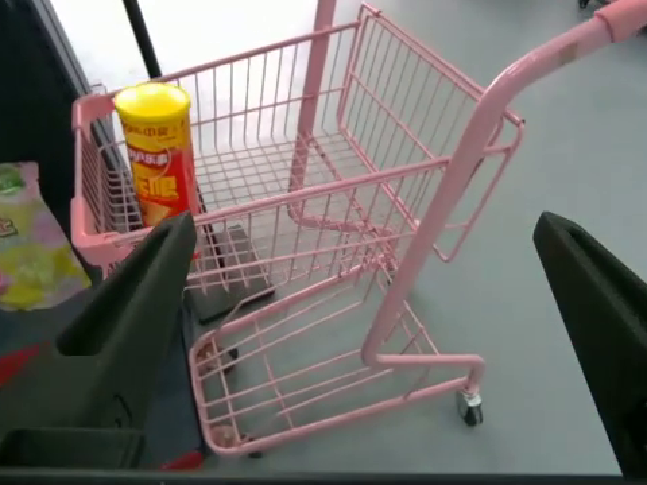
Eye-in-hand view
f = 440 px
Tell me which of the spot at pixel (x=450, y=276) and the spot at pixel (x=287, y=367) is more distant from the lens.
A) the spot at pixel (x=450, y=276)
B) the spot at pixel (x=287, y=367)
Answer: A
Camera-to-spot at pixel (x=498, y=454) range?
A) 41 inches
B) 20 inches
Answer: A
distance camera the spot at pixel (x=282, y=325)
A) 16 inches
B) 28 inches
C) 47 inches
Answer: C
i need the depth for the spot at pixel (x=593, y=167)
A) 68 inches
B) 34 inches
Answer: A
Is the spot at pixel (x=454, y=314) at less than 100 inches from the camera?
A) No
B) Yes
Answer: B
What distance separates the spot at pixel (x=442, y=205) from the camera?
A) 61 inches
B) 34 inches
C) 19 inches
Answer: C
